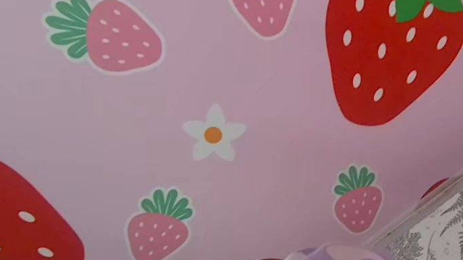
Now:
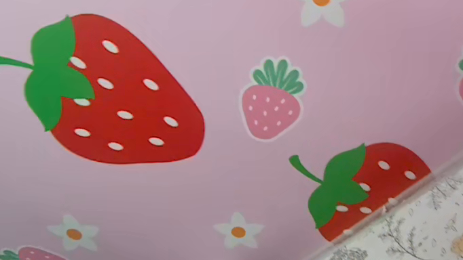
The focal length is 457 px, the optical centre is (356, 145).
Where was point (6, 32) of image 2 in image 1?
out of view
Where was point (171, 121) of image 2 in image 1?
[45, 252]
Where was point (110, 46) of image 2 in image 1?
out of view
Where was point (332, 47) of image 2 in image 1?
[221, 178]
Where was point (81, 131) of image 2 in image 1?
out of view
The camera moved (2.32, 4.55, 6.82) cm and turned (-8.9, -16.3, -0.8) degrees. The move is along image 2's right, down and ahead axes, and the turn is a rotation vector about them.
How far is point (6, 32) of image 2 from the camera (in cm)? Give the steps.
Same point in image 1: out of view, so can't triangulate
Estimated depth ≈ 44.9 cm
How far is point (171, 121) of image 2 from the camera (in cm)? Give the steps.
Same point in image 1: (45, 252)
Lens distortion: small, but non-square pixels can throw off triangulation
Estimated depth ≈ 50.7 cm
